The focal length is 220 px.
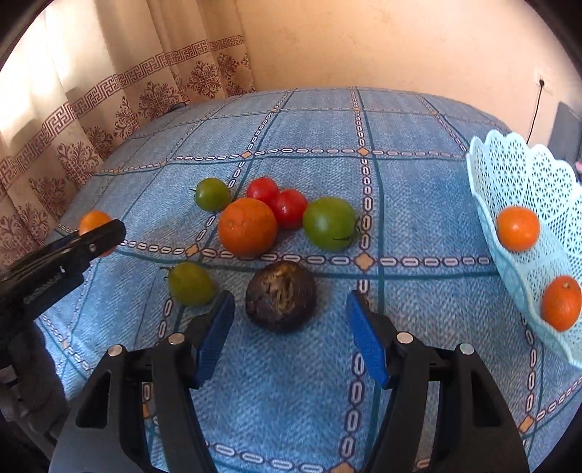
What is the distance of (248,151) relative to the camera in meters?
0.237

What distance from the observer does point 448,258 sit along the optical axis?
123 mm

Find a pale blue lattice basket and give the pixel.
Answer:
[516, 171]

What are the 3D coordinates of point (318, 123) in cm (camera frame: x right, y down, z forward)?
(3.9, -14.5, 25.5)

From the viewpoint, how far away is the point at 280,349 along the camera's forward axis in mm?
112

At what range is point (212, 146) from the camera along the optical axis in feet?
0.858

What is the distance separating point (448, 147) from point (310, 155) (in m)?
0.160

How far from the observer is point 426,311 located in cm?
10.8

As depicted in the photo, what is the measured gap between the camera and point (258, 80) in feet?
2.874

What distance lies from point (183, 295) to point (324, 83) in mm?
1044

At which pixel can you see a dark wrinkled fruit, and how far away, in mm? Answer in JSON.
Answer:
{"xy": [280, 295], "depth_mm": 108}

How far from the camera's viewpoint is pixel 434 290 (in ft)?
0.375

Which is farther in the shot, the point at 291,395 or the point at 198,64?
the point at 198,64

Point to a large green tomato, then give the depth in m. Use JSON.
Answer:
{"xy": [330, 223], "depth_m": 0.128}

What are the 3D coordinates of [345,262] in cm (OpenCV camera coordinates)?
(3.6, 1.5, 13.9)

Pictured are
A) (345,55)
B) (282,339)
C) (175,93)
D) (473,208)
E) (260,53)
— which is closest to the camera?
(282,339)

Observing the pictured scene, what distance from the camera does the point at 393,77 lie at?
0.704m

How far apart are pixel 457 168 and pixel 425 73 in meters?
0.897

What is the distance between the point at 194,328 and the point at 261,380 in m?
0.051
